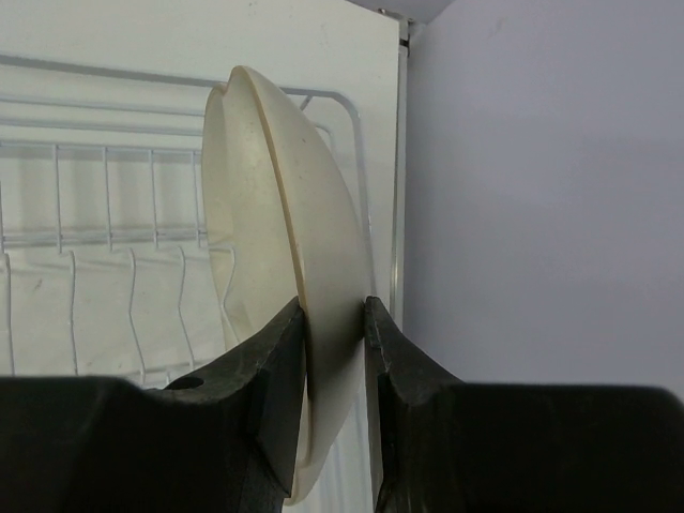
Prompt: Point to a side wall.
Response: [535, 192]

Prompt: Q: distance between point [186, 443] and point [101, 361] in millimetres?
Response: 306 mm

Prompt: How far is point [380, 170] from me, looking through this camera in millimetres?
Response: 421 mm

